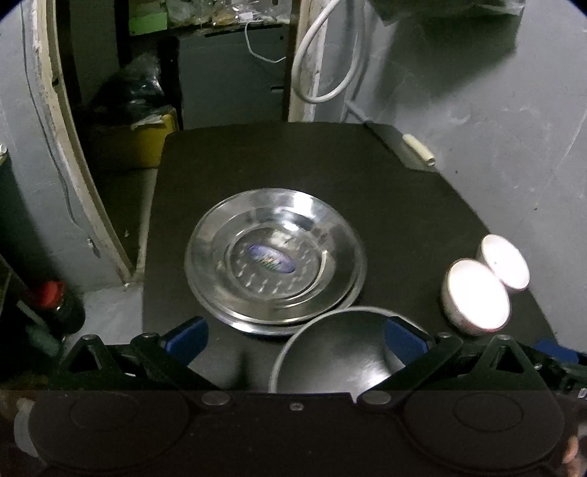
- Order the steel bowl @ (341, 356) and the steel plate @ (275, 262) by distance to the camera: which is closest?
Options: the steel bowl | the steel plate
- the steel bowl
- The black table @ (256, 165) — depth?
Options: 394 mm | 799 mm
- 394 mm
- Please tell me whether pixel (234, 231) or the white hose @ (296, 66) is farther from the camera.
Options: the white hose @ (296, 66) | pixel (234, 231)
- the white hose @ (296, 66)
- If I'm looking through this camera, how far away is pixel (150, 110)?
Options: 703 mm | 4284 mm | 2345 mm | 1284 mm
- 1284 mm
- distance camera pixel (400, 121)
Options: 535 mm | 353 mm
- 535 mm
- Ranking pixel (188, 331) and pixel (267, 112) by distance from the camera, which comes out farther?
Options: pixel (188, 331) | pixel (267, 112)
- pixel (267, 112)
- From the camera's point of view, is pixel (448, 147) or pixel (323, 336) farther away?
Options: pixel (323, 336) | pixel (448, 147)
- pixel (448, 147)
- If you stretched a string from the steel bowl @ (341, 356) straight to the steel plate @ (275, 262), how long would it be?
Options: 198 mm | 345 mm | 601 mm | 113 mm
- 113 mm
